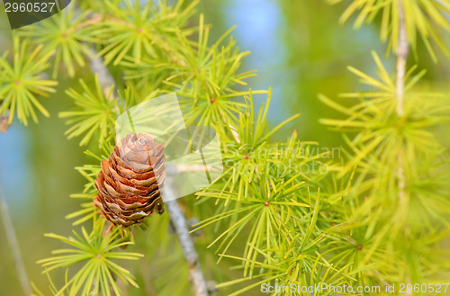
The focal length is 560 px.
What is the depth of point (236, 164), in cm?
19.2
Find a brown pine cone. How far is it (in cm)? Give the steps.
Location: (131, 181)
Opposite edges: (117, 224), (147, 135)
Size in pixels = √((147 - 117)² + (224 - 135)²) = 94 px
True size ≈ 3.2 cm
Depth = focal length · true size / size in pixels = 560 · 3.2 / 94 = 19.1 cm
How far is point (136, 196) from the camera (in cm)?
18.9
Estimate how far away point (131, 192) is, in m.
0.188
